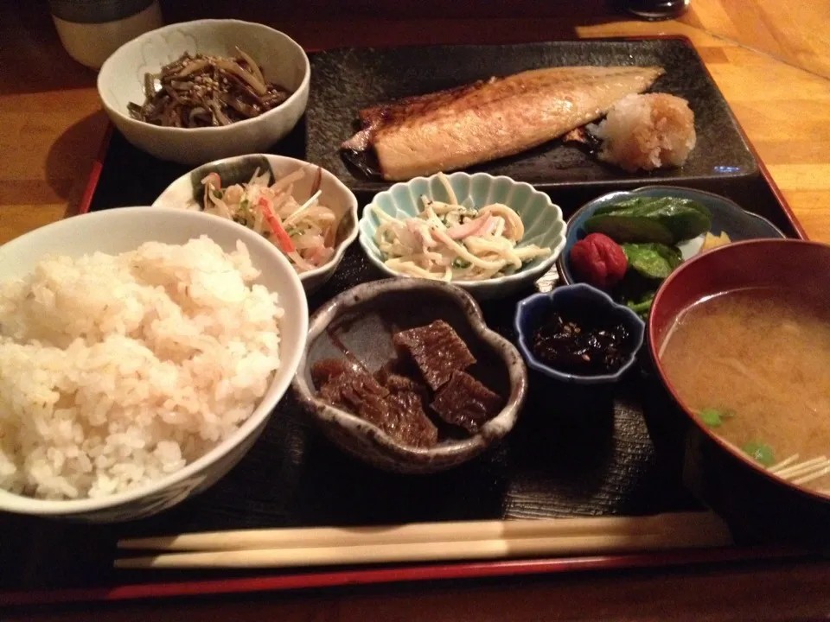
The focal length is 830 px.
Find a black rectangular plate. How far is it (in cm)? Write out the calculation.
Location: (476, 63)
Endpoints: (310, 91), (732, 118)
Apparent size = √((732 - 310)² + (118 - 91)²) = 423 px
True size ≈ 23.1 cm
Distance from the camera = focal length · true size / apparent size = 830 · 23.1 / 423 = 45.3 cm
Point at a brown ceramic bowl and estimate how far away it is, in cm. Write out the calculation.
Location: (374, 347)
Endpoints: (309, 335), (521, 403)
Apparent size = √((521 - 309)² + (403 - 335)²) = 223 px
True size ≈ 8.2 cm
Distance from the camera = focal length · true size / apparent size = 830 · 8.2 / 223 = 30.5 cm
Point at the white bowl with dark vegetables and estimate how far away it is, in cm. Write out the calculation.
Location: (205, 89)
Endpoints: (101, 98), (309, 80)
Apparent size = √((309 - 101)² + (98 - 80)²) = 209 px
True size ≈ 10.1 cm
Distance from the camera = focal length · true size / apparent size = 830 · 10.1 / 209 = 40.1 cm
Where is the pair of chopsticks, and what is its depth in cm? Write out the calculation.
Location: (430, 542)
Endpoints: (115, 560), (729, 534)
Apparent size = √((729 - 115)² + (560 - 534)²) = 615 px
True size ≈ 20.2 cm
Distance from the camera = focal length · true size / apparent size = 830 · 20.2 / 615 = 27.3 cm
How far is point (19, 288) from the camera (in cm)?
28.0
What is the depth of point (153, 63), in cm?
41.9
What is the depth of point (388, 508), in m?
0.28
